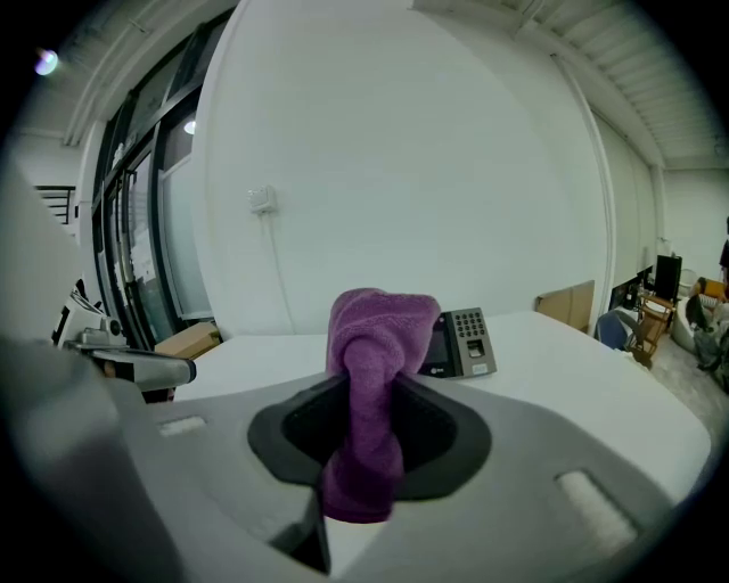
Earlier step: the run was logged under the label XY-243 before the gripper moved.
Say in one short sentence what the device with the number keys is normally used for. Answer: It is normally used for entering numbers or codes.
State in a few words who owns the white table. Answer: Can't tell from the photo.
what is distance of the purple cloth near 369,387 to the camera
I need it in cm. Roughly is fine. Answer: About 9 centimetres.
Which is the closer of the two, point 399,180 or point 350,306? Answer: point 350,306
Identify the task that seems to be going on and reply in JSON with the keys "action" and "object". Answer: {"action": "holding up with a gripper", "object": "purple cloth"}
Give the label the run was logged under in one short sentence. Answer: The run was logged under the label XY-243.
